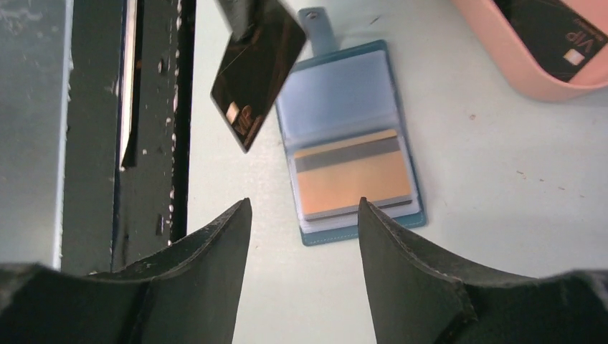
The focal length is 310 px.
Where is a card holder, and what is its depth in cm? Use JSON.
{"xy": [338, 103], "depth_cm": 25.7}
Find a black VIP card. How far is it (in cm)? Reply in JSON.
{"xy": [258, 60], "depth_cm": 16.6}
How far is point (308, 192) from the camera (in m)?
0.250
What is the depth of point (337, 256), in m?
0.262
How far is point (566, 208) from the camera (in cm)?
23.4
